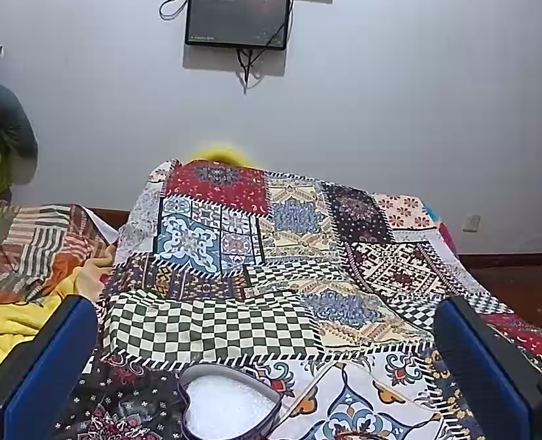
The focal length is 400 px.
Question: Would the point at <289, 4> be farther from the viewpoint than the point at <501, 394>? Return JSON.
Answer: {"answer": true}

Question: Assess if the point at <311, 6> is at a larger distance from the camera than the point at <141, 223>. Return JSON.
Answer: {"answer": true}

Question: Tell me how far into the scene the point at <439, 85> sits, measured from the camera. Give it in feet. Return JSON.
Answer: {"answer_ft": 5.2}

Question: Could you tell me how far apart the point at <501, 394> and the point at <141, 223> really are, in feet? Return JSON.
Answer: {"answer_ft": 2.5}

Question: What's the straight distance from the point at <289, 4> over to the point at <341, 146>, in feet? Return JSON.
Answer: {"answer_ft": 2.1}

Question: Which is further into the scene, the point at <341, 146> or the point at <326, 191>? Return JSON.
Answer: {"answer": "point at <341, 146>"}

